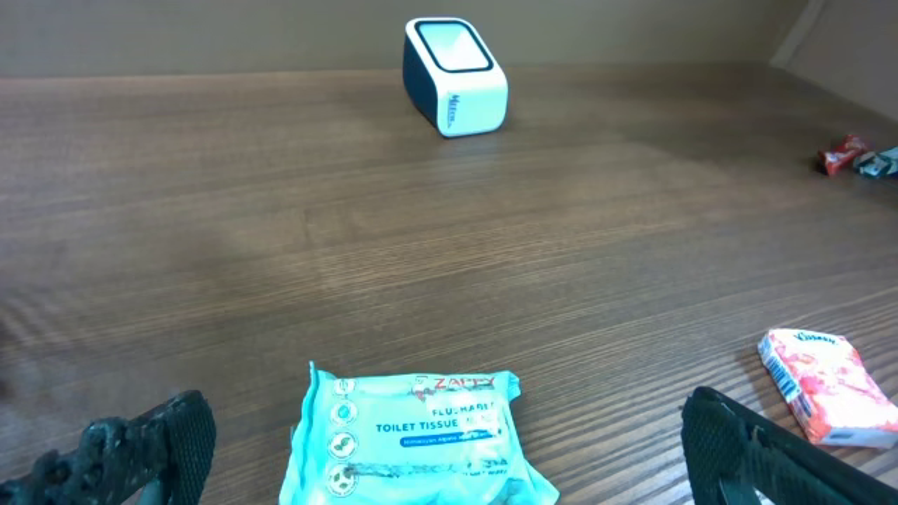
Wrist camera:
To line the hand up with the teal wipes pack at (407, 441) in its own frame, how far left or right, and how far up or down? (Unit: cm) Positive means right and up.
(-2.0, -10.5)
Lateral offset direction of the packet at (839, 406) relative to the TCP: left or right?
right
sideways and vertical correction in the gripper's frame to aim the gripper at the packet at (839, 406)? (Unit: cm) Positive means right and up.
(23.6, -13.1)
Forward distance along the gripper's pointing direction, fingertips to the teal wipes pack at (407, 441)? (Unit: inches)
3.4
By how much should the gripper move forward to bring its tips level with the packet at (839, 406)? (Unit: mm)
134
